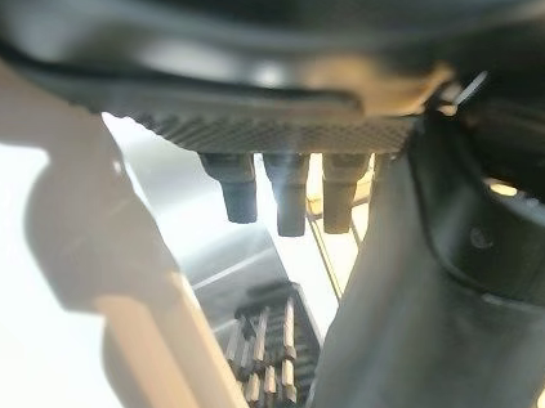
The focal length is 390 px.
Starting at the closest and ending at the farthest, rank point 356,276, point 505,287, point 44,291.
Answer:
point 505,287, point 356,276, point 44,291

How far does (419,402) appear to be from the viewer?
0.191 feet

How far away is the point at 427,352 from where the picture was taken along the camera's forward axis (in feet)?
0.179

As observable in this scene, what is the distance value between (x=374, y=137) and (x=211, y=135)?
33mm

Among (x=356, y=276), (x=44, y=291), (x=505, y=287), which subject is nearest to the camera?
(x=505, y=287)

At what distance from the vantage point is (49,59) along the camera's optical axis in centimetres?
6.4

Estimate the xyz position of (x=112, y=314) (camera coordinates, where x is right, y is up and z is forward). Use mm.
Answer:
(-44, -31, 114)

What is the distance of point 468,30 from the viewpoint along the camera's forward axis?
0.048 m

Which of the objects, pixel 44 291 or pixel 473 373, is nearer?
pixel 473 373

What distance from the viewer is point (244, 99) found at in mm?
65

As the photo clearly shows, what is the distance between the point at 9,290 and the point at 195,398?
4.9 centimetres

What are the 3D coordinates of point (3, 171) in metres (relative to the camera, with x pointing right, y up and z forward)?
(-0.046, 0.005, 0.077)

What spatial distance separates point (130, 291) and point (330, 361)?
45 mm

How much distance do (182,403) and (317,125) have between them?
0.069 m

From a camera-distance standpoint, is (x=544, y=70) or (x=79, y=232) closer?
(x=544, y=70)

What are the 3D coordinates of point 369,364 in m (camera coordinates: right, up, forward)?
(0.016, -0.028, 0.063)

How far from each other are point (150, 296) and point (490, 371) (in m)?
0.071

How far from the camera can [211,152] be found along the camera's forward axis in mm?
99

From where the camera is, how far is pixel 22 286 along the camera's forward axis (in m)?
0.101

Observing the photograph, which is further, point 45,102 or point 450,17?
point 45,102

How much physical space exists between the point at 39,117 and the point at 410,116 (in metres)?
0.068

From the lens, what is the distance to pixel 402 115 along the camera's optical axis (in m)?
0.065

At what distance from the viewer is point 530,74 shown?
4.9 centimetres
